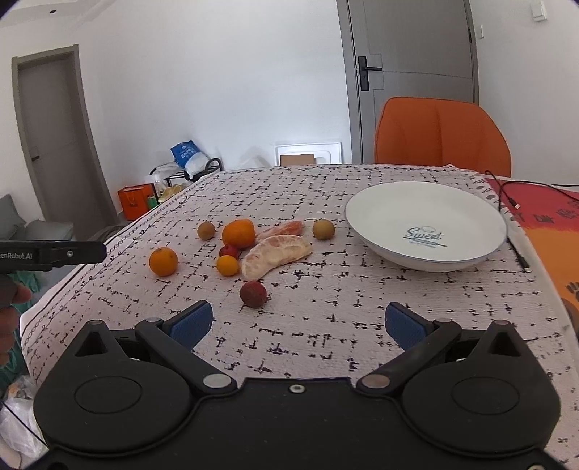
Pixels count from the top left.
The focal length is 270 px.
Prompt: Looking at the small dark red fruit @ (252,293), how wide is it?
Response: about 1.0 inches

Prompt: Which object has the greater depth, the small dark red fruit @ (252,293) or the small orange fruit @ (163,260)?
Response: the small orange fruit

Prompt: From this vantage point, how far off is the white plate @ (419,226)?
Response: about 13.1 inches

